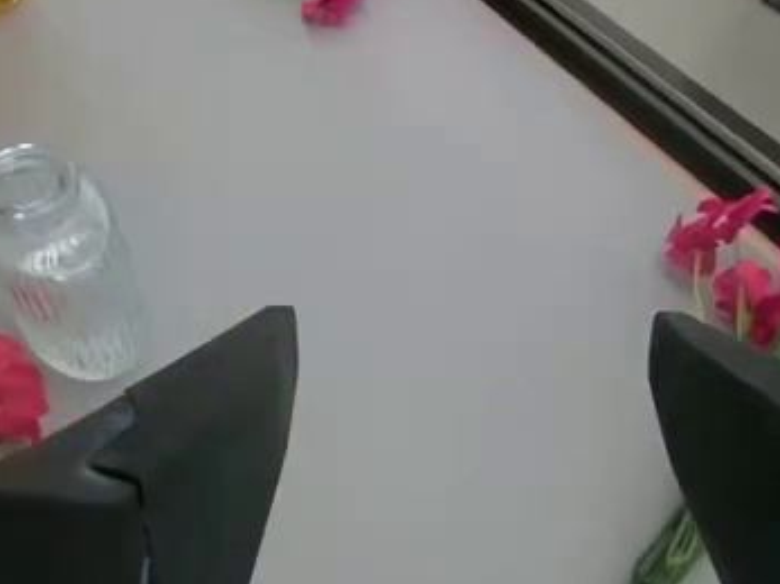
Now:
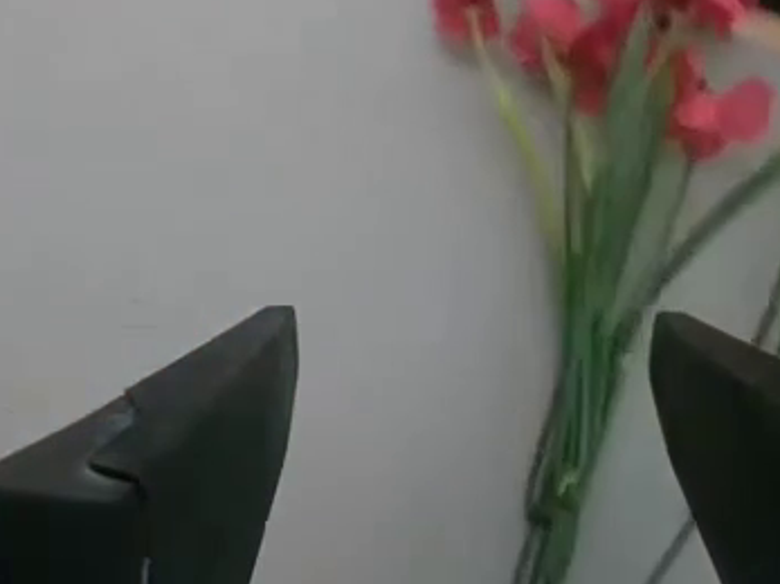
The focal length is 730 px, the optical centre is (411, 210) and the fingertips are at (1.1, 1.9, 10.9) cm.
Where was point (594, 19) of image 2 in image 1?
[778, 293]
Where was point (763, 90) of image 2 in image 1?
out of view
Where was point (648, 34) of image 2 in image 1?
out of view
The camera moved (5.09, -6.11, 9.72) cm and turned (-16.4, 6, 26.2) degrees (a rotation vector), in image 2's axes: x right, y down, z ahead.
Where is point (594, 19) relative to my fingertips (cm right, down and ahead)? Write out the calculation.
Match in image 1: (778, 293)
Lens distortion: small
Corrected for the turn = (778, 293) rotated by (16.4, -6, -26.2) degrees = (653, -63)
Parallax in y = -63 - 19 = -82 px
Pixels from centre = -63 - 210 = -273 px
Depth = (focal length · move down - pixels from centre · move ahead) / parallax = (730 · (-6.11) - (-273) · 9.72) / (-82) = (-4460.3 - (-2653.56)) / (-82) = -1806.74 / (-82) = 22.0 cm
Right of the camera = (x - centre x) · depth / focal length = (594 - 411) · 22.0 / 730 = 5.5 cm
Down from the camera = (y - centre y) · depth / focal length = (19 - 210) · 22.0 / 730 = -5.8 cm
Offset = (right, down, depth) - fingertips = (5.5, -5.8, 22.0) - (1.1, 1.9, 10.9) = (4.4, -7.7, 11.1) cm
Between the fingers? no
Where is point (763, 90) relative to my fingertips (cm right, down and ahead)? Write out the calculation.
Match in image 1: out of view, so can't triangulate
Depth ≈ 19.7 cm
Right of the camera = (x - centre x) · depth / focal length = (763 - 411) · 19.7 / 730 = 9.5 cm
Down from the camera = (y - centre y) · depth / focal length = (90 - 210) · 19.7 / 730 = -3.2 cm
Offset = (right, down, depth) - fingertips = (9.5, -3.2, 19.7) - (1.1, 1.9, 10.9) = (8.4, -5.1, 8.8) cm
Between the fingers? no
